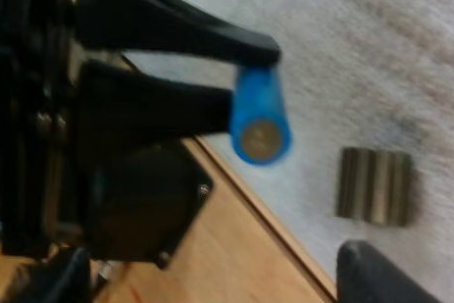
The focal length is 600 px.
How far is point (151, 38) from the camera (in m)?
0.196
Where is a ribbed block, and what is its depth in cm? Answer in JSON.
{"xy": [373, 184], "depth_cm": 33.0}
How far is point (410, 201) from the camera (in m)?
0.341
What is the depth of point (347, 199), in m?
0.338
